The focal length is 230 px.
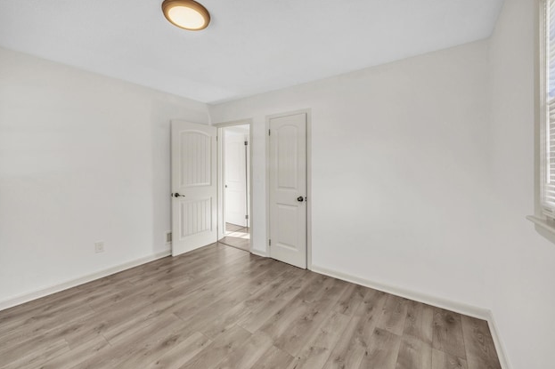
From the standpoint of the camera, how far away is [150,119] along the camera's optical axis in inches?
129

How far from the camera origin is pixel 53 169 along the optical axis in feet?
8.10

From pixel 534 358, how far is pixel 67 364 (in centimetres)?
269

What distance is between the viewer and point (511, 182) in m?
1.48

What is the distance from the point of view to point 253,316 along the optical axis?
208 centimetres

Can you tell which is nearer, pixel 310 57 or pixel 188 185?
pixel 310 57

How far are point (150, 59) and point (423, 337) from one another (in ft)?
11.4

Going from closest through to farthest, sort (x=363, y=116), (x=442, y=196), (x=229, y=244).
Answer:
1. (x=442, y=196)
2. (x=363, y=116)
3. (x=229, y=244)

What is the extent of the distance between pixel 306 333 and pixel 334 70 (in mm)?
2606

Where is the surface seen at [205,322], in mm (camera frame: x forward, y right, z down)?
(2009, -613, 1175)

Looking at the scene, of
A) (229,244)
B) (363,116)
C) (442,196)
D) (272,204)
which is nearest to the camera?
(442,196)

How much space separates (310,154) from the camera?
9.73 feet

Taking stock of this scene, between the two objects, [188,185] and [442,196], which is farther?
[188,185]

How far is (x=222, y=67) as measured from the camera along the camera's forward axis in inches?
100

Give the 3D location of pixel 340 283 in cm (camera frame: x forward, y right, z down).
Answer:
(269, 73, 113)

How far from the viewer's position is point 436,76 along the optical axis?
217 centimetres

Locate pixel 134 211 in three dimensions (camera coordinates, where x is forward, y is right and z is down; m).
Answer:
(3.15, -1.91, 0.36)

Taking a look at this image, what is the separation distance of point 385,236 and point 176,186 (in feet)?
9.41

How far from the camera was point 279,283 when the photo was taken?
2.70 m

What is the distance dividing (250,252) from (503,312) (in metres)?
2.85

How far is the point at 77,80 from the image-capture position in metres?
2.61

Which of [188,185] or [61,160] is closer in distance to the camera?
[61,160]

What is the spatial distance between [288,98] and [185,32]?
5.04 ft
